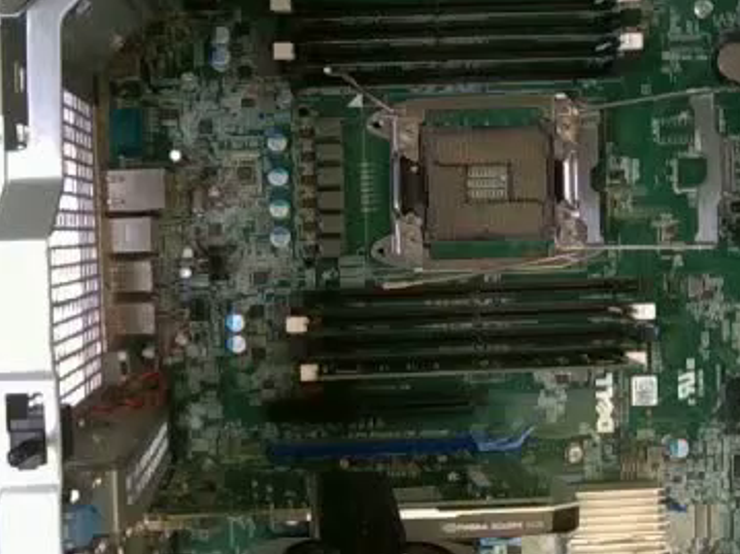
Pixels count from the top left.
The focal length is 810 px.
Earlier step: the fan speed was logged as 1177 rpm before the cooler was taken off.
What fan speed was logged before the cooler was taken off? The logged fan speed was 1177 rpm.
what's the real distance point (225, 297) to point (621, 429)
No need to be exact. ~7 inches
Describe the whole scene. This is a view into an open computer, showing a green circuit board crowded with small components. A square metal-framed socket sits in the upper part, with rows of long dark slots above and below it. A light-coloured metal case with a vented grille runs down the left side, and part of a card shows at the bottom.
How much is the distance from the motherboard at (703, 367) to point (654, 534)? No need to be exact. ~3 inches
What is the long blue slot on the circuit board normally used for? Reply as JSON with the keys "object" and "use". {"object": "blue expansion slot", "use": "plugging an expansion card into the computer"}
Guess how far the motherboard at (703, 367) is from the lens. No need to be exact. ~15 inches
